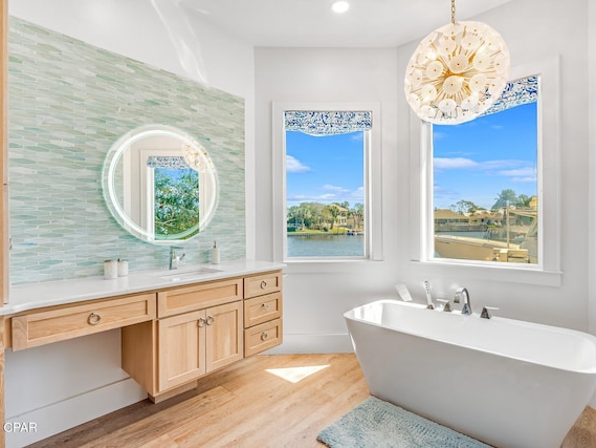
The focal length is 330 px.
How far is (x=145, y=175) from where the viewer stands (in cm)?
235

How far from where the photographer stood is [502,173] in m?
2.73

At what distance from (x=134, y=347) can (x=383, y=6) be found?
299 centimetres

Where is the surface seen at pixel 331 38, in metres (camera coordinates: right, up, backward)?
(0.30, 1.66, -2.95)

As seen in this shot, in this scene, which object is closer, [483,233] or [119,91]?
[119,91]

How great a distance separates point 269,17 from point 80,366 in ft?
9.27

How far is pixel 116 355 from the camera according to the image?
217 centimetres

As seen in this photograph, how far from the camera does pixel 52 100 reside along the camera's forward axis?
1.91 m

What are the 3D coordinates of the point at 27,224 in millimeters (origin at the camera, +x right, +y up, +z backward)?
(-1499, 0, -1825)

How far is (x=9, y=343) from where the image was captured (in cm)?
143

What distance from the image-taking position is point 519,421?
1.71 meters

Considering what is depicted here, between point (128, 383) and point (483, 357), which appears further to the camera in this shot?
point (128, 383)

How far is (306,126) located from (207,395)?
2.38m

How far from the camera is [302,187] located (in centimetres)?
318

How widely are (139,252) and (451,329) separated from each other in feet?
7.71

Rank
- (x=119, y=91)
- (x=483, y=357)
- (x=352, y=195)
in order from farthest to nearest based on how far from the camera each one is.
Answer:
(x=352, y=195)
(x=119, y=91)
(x=483, y=357)

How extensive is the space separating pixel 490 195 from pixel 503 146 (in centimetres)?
41

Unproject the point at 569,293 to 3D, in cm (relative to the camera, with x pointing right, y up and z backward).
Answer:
(190, -48, -232)

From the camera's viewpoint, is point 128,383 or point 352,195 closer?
point 128,383

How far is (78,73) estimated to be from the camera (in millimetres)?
2009

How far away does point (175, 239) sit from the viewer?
2.50 metres

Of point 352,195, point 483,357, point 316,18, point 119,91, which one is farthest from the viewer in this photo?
point 352,195

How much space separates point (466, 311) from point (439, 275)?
1.70 ft
